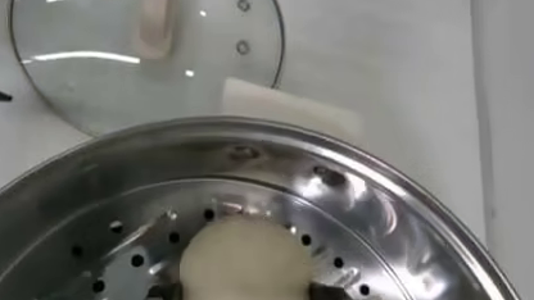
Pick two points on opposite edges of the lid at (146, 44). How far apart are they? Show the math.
Actual size ~ 27.6 cm
Edge pixels: (14, 44), (283, 44)
Size in pixels = 283 - 14 = 269 px
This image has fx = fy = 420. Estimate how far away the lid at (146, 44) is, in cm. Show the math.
Distance from the camera = focal length * actual size / size in pixels = 420 * 27.6 / 269 = 43.1 cm
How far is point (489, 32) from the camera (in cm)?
51.6
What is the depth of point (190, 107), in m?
0.421
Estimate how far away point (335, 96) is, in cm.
46.3
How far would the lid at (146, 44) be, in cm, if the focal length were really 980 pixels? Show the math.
Distance from the camera = focal length * actual size / size in pixels = 980 * 27.6 / 269 = 100.6 cm
